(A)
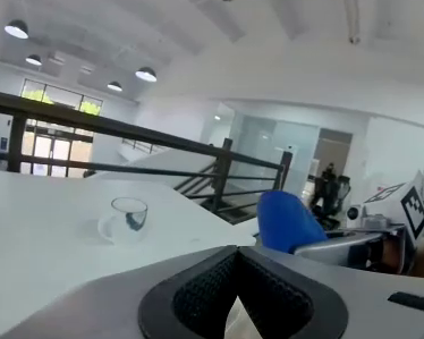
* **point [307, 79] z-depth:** 2.7 m
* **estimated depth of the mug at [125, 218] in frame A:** 0.4 m
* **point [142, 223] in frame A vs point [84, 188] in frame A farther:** point [84, 188] in frame A
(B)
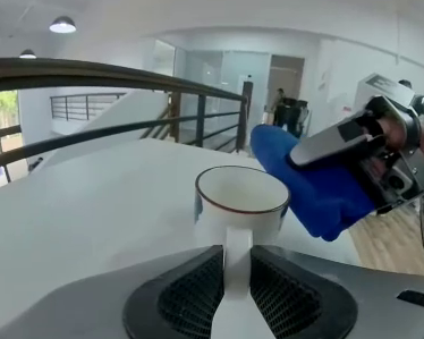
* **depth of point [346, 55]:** 1.9 m
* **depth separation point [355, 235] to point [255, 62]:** 3.0 m
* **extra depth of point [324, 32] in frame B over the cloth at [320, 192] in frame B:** 1.8 m
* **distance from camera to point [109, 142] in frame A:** 6.3 m
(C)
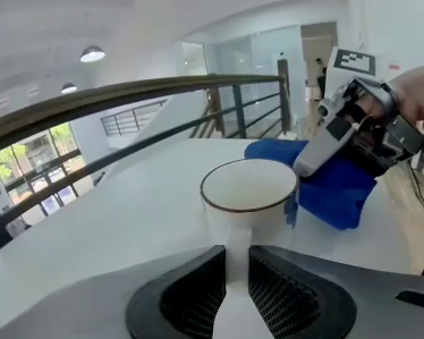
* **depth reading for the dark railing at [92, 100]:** 0.5 m
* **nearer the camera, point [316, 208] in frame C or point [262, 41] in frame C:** point [316, 208] in frame C
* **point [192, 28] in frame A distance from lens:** 3.6 m
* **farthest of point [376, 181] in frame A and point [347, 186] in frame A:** point [347, 186] in frame A
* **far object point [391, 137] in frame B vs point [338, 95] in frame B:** point [338, 95] in frame B
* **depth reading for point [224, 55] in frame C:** 4.6 m
